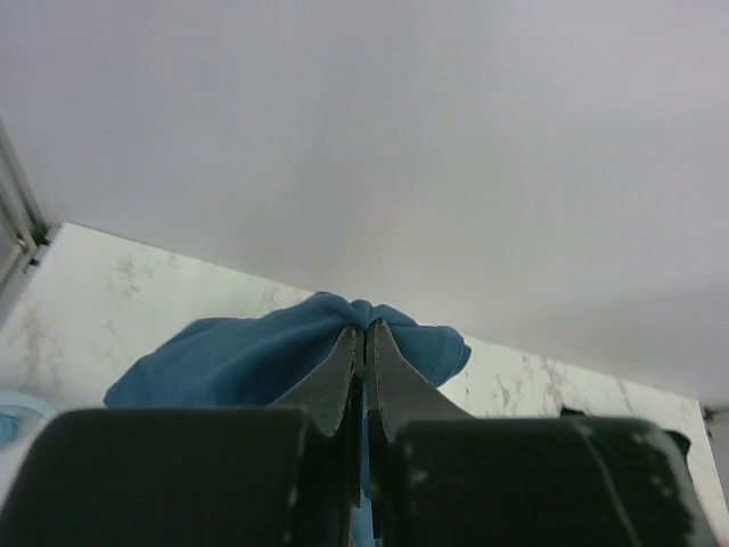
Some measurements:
The distance between the camera and the spot at pixel (382, 228) comes out to 0.502 m.
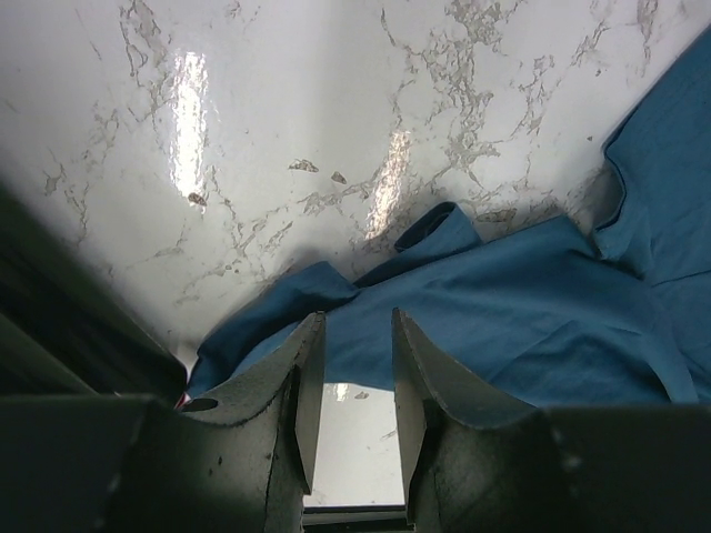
The distance between the camera and the spot at pixel (523, 371) comes out to 0.307 m.
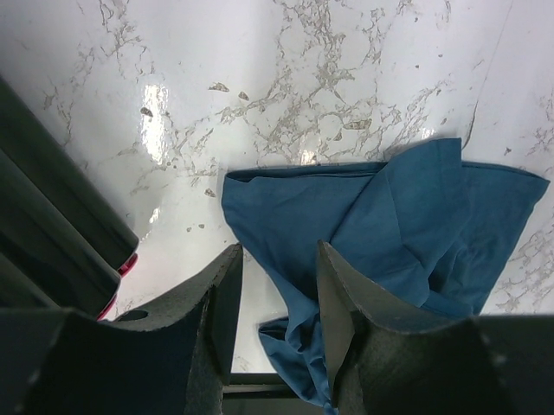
The distance between the camera and the spot at pixel (28, 252) comes out to 0.183 m.
